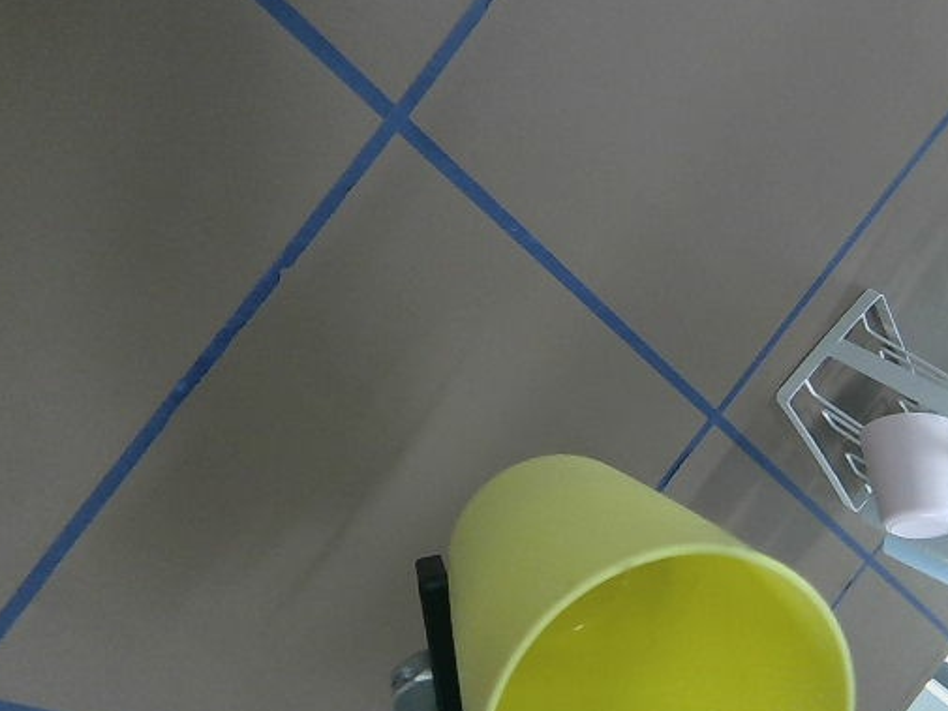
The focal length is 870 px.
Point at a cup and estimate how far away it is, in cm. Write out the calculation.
Pixel: (909, 447)
Edges: (911, 413), (911, 537)
Apparent size = 537 - 413 = 124 px
Actual size ≈ 9.7 cm
Distance from the camera = focal length × actual size / apparent size = 870 × 9.7 / 124 = 68.1 cm
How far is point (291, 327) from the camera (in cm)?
49.0
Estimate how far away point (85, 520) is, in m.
0.470
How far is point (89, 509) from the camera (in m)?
0.469
